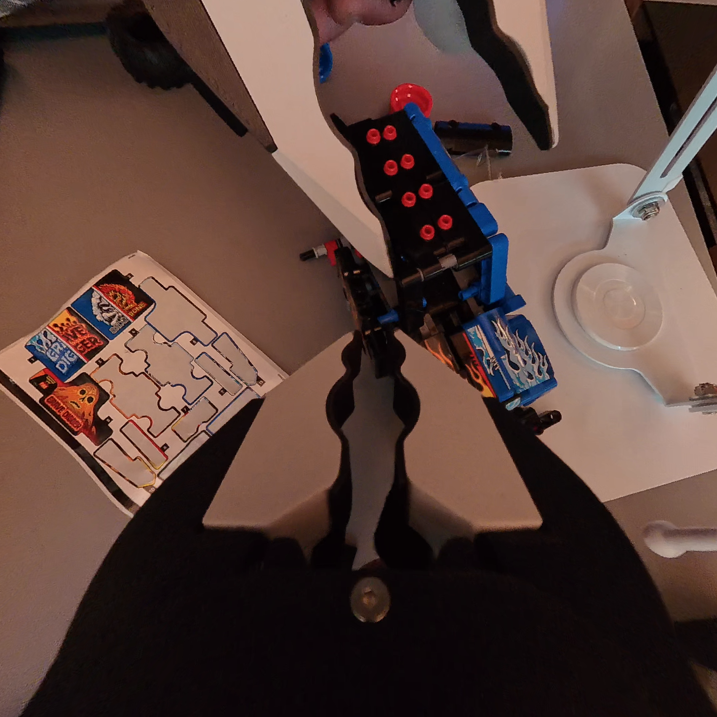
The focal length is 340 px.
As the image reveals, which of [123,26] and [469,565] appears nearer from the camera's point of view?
[469,565]

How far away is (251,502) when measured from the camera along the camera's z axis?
0.221ft

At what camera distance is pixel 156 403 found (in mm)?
200

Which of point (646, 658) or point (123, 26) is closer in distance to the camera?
point (646, 658)

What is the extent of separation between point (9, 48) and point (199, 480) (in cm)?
37.6

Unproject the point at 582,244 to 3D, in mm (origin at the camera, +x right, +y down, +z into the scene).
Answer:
(162, -81, 237)

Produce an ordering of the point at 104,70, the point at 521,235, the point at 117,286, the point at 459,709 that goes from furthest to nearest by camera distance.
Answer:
the point at 104,70 > the point at 521,235 > the point at 117,286 > the point at 459,709

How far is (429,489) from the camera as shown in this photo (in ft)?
0.225

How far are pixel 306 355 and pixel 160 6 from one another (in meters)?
0.150

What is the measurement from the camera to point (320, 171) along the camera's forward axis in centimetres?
11.9

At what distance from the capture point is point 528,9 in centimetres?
10.8

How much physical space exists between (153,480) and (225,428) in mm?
134

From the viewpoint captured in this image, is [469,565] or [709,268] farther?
[709,268]

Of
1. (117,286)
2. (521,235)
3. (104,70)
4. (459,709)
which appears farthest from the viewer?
(104,70)

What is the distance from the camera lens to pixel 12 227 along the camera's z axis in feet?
0.735

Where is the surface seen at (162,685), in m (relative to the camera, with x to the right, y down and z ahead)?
(-0.024, 0.040, 0.042)

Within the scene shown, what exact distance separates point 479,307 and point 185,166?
22.3cm

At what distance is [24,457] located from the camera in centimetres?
18.9

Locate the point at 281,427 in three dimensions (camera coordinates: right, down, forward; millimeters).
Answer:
(-19, 17, 86)

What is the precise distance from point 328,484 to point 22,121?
33.7 centimetres

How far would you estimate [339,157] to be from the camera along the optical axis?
0.387 feet

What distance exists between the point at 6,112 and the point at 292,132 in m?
0.270

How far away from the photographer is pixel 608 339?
21.0cm
